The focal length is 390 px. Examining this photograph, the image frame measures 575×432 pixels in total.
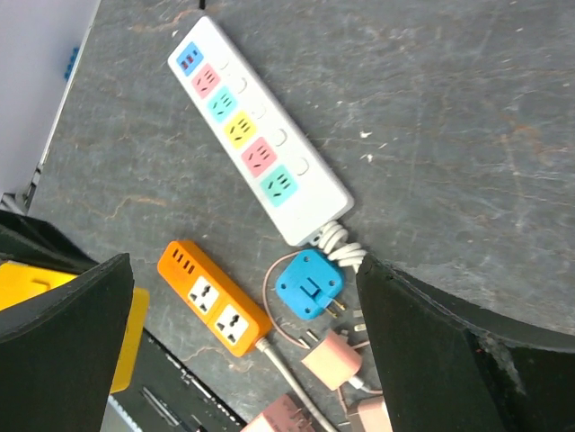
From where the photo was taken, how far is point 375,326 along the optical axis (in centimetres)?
13.2

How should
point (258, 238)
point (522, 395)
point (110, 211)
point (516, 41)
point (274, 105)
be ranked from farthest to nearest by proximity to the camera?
point (110, 211), point (258, 238), point (274, 105), point (516, 41), point (522, 395)

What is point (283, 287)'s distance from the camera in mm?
424

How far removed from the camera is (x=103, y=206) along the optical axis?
570 millimetres

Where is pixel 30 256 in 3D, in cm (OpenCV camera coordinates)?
(-13.9, 2.2, 19.6)

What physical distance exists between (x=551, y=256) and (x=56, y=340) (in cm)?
37.3

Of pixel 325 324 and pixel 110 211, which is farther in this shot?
pixel 110 211

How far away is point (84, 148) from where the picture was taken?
0.598m

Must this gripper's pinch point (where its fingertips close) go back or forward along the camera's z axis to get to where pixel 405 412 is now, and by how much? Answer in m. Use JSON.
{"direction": "back", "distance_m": 0.040}

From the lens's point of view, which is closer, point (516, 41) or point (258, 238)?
point (516, 41)

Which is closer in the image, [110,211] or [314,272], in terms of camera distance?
[314,272]

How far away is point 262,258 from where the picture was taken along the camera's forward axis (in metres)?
0.452

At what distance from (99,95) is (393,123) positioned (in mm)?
457

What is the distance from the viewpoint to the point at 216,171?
0.486m

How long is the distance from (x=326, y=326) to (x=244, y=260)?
0.395 ft

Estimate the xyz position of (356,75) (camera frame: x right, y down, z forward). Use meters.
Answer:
(0.071, -0.148, 0.418)

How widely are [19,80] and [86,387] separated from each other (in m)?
0.711

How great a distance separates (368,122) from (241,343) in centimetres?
27.1

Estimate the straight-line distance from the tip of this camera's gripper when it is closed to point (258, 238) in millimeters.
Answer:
309

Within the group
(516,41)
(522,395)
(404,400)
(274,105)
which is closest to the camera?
(522,395)

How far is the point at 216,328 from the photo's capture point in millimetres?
437

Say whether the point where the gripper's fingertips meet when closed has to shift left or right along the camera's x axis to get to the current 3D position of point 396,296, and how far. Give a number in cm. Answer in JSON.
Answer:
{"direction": "right", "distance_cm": 4.8}

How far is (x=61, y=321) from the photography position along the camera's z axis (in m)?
0.087

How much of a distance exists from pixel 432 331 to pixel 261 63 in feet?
1.424

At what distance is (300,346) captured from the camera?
1.392ft

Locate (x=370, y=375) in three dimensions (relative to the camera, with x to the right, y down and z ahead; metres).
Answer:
(0.081, 0.158, 0.393)

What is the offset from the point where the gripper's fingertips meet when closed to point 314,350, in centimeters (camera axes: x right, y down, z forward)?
(4.1, 11.3, 23.1)
